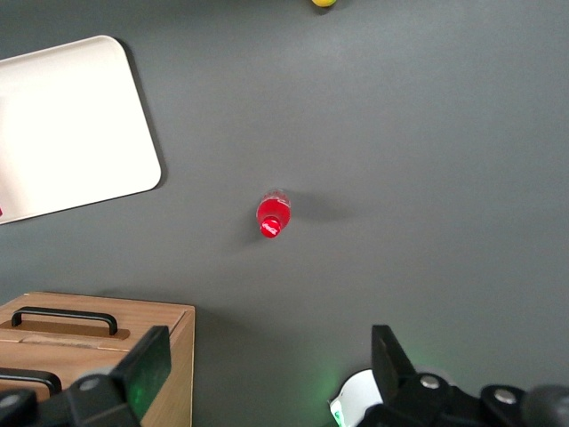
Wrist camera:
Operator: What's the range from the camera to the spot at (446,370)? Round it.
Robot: 72cm from the camera.
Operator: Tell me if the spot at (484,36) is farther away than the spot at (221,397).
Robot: No.
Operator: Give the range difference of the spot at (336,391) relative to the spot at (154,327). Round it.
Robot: Around 59cm deeper.
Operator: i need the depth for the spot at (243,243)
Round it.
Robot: It's 65cm away.
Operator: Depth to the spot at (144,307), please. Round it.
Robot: That's 65cm.
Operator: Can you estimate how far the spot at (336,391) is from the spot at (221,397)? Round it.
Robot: Somewhere around 25cm.
